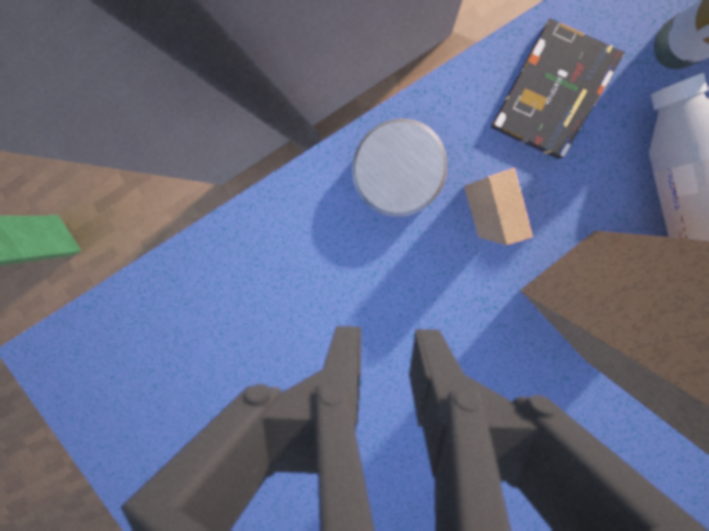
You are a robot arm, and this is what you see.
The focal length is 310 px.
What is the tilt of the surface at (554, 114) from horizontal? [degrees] about 0°
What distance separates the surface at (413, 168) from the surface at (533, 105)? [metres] about 0.121 meters
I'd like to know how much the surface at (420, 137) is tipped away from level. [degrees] about 1°
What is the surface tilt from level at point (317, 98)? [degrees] about 90°
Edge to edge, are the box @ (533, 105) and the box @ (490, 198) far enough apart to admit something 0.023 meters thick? yes
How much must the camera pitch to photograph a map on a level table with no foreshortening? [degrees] about 12°
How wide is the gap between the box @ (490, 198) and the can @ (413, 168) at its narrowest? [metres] about 0.022 meters
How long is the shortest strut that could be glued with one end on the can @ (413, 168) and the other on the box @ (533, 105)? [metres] about 0.051 meters
